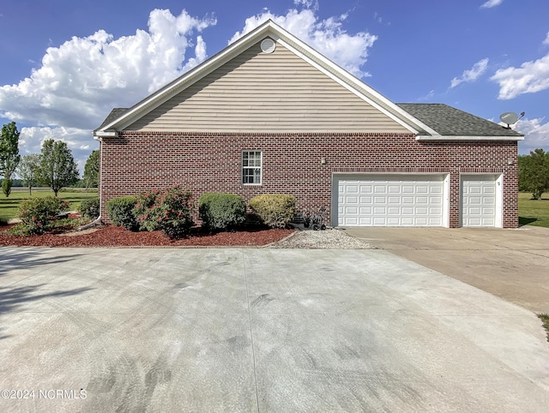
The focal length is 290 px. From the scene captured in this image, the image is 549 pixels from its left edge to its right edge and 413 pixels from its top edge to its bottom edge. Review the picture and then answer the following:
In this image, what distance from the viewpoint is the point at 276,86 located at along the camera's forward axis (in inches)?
475

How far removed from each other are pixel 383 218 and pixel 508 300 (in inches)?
321

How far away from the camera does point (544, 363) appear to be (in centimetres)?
292

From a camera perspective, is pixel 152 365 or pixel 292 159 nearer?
pixel 152 365

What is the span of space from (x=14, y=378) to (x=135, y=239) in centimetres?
656

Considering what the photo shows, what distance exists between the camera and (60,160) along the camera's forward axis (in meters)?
36.7

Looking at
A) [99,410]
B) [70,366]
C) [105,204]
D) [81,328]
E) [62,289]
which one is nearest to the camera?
[99,410]

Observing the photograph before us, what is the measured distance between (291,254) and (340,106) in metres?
7.55

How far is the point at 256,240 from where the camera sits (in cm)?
882

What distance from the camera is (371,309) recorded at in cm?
415

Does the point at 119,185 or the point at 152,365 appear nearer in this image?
the point at 152,365

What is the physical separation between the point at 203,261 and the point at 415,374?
490 cm

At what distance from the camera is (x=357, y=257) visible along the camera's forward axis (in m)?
7.18

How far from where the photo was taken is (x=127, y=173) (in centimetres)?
1178

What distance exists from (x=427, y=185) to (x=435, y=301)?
953 centimetres

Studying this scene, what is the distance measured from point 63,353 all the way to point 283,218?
784cm

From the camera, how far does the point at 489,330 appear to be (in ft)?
11.7

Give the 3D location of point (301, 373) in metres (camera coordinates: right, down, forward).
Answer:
(0.25, 1.55, 2.72)

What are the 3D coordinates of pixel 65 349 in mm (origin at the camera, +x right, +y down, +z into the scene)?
(-2173, 1486, 3051)

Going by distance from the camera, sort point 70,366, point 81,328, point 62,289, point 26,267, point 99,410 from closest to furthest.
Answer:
1. point 99,410
2. point 70,366
3. point 81,328
4. point 62,289
5. point 26,267

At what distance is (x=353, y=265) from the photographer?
21.2 ft

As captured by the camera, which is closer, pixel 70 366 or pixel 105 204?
pixel 70 366

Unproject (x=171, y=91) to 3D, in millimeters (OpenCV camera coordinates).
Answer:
(-4093, -4607, 11711)
